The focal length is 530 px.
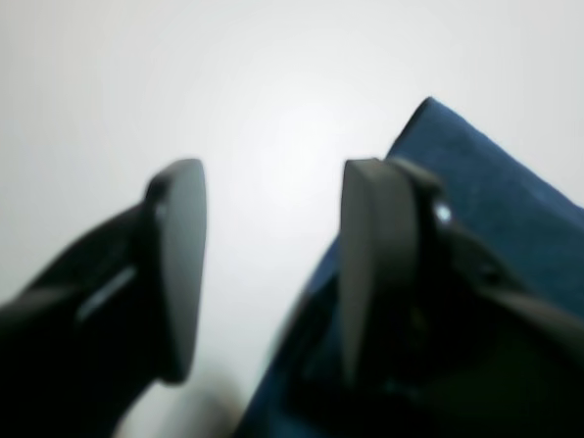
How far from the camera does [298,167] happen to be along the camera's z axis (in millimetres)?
198

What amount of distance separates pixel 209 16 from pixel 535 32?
0.148 meters

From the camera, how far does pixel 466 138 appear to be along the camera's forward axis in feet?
0.703

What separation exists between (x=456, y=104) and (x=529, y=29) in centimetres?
6.1

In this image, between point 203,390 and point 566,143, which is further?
point 566,143

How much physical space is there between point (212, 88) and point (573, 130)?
0.153 meters

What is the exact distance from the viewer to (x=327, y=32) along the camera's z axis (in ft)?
0.733

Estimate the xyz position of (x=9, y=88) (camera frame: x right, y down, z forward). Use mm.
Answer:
(-102, -47, 190)

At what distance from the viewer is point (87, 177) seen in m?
0.182

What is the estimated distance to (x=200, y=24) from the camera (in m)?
0.214

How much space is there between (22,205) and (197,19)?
0.100m

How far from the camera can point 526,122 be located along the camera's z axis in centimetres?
22.6

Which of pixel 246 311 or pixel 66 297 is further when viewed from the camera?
pixel 246 311

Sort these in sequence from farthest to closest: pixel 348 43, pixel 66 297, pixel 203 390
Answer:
pixel 348 43, pixel 203 390, pixel 66 297

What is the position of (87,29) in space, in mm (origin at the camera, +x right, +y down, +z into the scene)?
(-79, -73, 204)

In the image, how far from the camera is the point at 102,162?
185 mm

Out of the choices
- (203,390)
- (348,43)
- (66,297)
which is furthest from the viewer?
(348,43)

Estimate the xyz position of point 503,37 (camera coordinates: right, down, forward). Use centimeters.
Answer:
(9.4, -8.1, 24.1)

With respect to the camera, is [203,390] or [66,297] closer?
[66,297]

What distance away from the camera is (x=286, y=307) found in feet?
0.584

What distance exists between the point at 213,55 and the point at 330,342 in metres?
0.119

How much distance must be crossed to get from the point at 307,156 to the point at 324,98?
0.027 meters

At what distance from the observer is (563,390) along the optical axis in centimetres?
6.4
